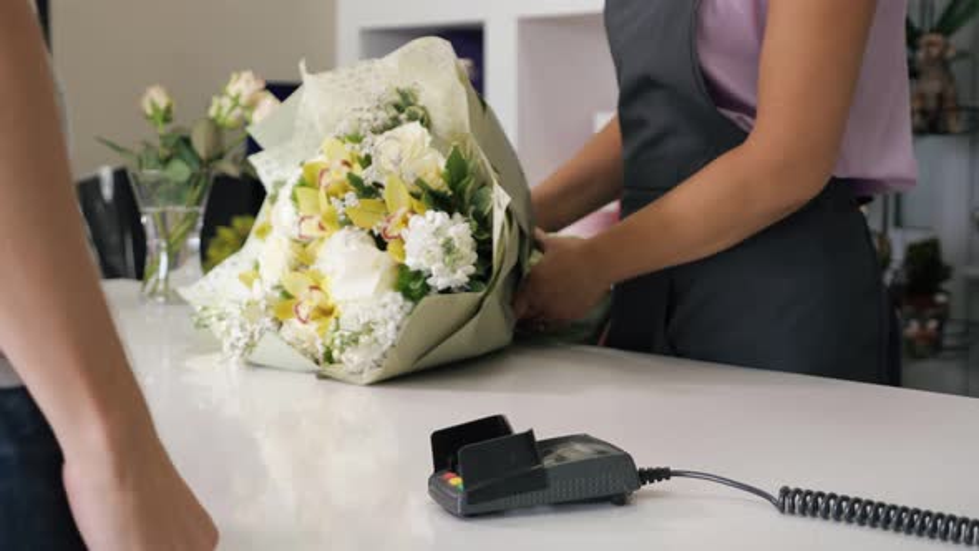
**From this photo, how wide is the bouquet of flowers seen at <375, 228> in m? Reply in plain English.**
Edge to edge, the bouquet of flowers seen at <375, 228> spans 0.38 meters.

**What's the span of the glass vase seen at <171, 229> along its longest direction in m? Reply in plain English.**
The object referred to as the glass vase seen at <171, 229> is roughly 0.19 meters long.

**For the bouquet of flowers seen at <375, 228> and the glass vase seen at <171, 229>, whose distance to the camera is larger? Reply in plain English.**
Between the bouquet of flowers seen at <375, 228> and the glass vase seen at <171, 229>, the greater distance from the camera belongs to the glass vase.

